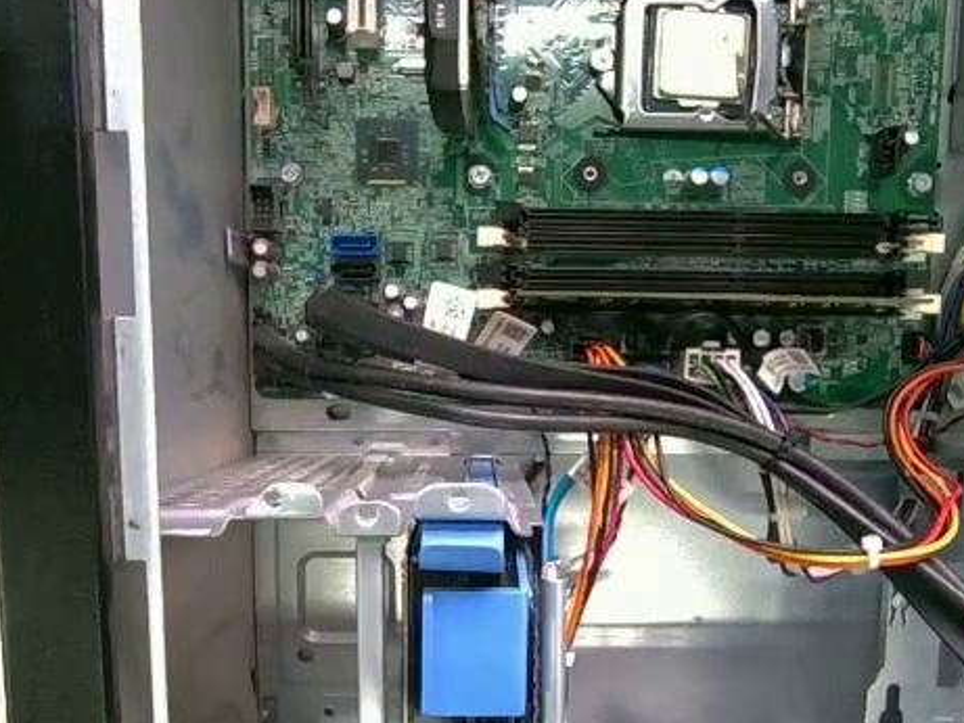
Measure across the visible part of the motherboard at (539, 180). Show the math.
Physical size ≈ 24.2 cm
Edges: (249, 180), (935, 180)
Size in pixels = 935 - 249 = 686 px
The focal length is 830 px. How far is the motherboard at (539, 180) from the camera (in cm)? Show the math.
Depth = focal length × physical size / size in pixels = 830 × 24.2 / 686 = 29.3 cm
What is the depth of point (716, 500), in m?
0.32
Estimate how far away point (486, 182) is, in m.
0.29
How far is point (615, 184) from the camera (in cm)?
29.1
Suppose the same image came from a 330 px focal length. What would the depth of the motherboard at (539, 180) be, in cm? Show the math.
Depth = focal length × physical size / size in pixels = 330 × 24.2 / 686 = 11.6 cm
